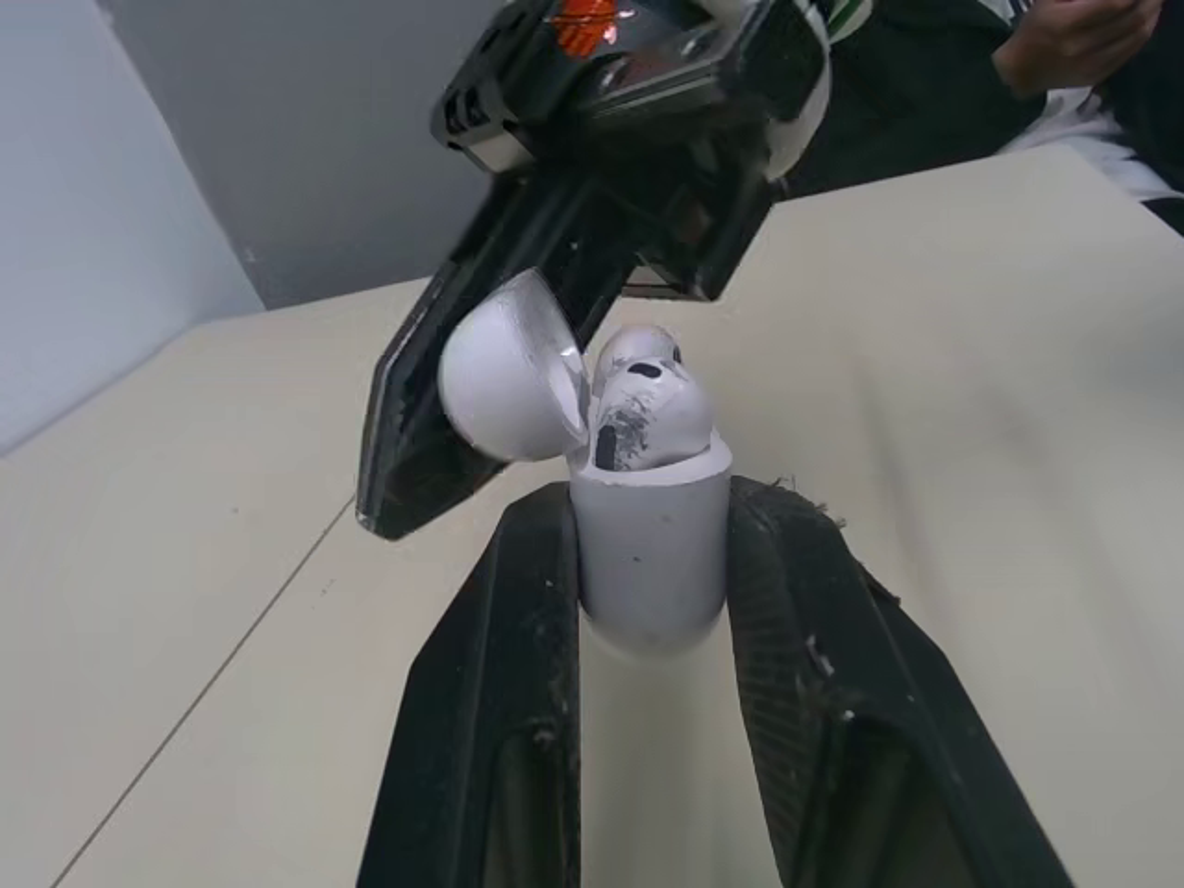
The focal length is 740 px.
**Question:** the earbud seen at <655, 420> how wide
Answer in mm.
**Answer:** 13 mm

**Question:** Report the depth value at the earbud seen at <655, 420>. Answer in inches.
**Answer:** 3.3 in

